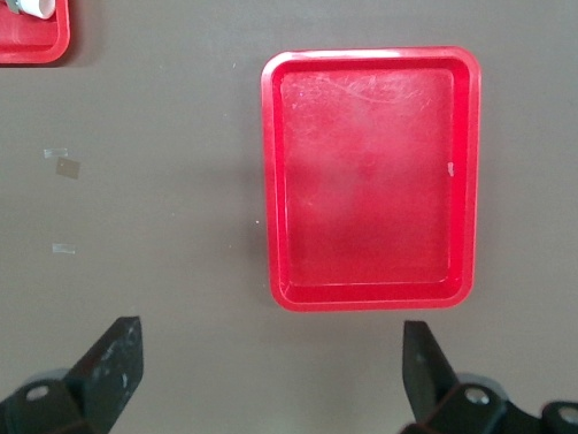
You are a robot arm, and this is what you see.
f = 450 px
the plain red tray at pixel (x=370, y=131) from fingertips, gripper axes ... 97 mm right, then 58 mm up, then 414 mm forward
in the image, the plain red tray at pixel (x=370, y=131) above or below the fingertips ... above
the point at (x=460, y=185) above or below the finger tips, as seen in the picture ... above
